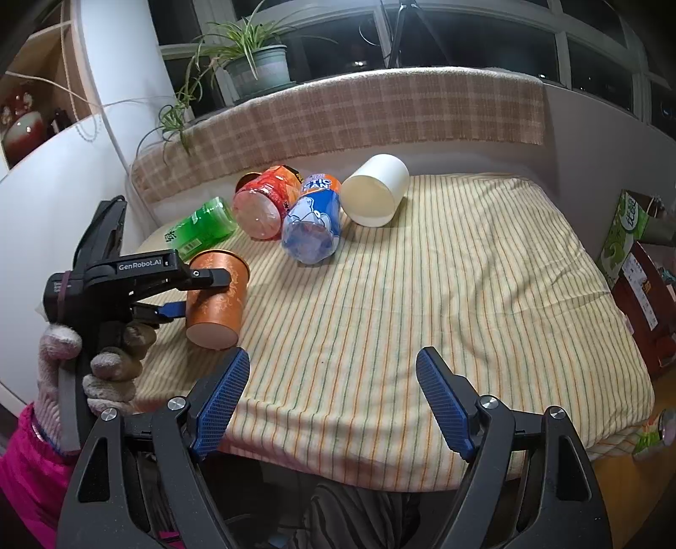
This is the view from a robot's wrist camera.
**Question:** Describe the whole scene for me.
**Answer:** A table or bed-like surface with a striped cloth sits by a windowed wall, with bottles and cups grouped toward its left and back. A gloved hand on the left works a black gripper holding an orange-brown cup, and another gripper's two jaws are open in the foreground. A potted plant with long narrow leaves sits up by the window.

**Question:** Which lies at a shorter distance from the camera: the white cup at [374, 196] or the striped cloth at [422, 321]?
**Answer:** Looks like the striped cloth.

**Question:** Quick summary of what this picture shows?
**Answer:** Handheld grippers are being used over a striped cloth with several bottles and cups on it, in a room with windows.

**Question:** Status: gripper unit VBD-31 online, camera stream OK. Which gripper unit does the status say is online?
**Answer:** The status says unit VBD-31 is online.

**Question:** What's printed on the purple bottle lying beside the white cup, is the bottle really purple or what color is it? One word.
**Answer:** Blue

